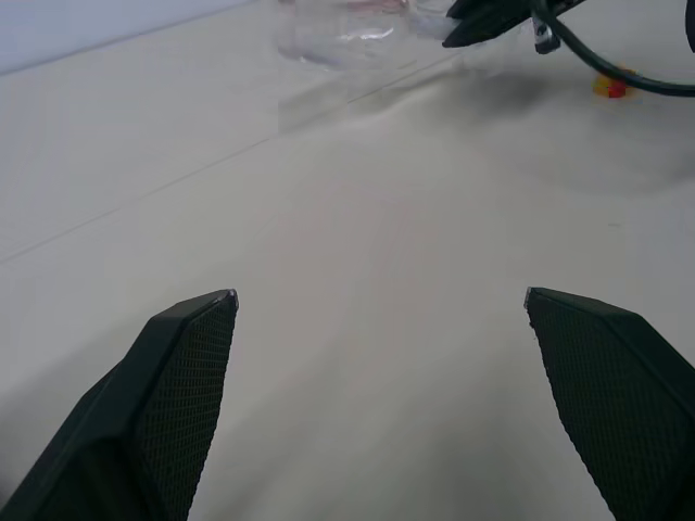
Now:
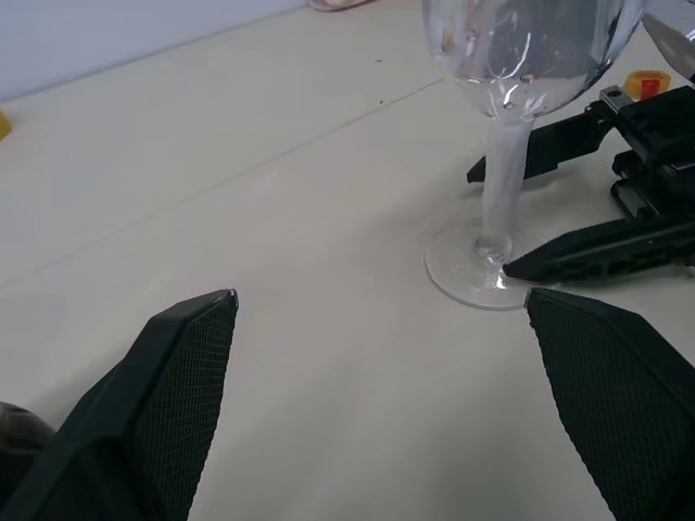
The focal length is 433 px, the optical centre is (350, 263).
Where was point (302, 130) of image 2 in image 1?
[265, 124]
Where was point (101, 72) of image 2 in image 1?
[55, 62]
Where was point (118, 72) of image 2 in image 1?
[74, 62]
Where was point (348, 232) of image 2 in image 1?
[308, 229]
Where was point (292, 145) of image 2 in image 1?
[254, 140]
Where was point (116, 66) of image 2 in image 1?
[72, 57]
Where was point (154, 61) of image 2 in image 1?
[113, 52]
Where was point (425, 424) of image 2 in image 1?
[381, 429]
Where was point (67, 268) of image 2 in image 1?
[8, 269]
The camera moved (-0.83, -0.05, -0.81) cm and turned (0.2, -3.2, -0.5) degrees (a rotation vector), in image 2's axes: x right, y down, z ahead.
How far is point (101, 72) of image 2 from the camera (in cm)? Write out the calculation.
In image 1: (55, 62)
Lens distortion: small
Corrected for the turn = (55, 62) rotated by (-0.2, 3.2, 0.5) degrees = (91, 68)
Disparity in x = 91 − 101 = -10 px
Pixels from centre = 91 − 350 = -259 px
Depth = (focal length × move right − pixels from centre × move ahead) ÷ disparity = (433 × (-0.83) − (-259) × (-0.81)) ÷ (-10) = (-359.39 − 209.79) ÷ (-10) = -569.18 ÷ (-10) = 56.9 cm
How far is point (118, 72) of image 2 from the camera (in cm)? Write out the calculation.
In image 1: (74, 62)
Lens distortion: small
Corrected for the turn = (74, 62) rotated by (-0.2, 3.2, 0.5) degrees = (109, 68)
Disparity in x = 109 − 118 = -9 px, too small to triangulate
Estimated depth ≈ 55.0 cm
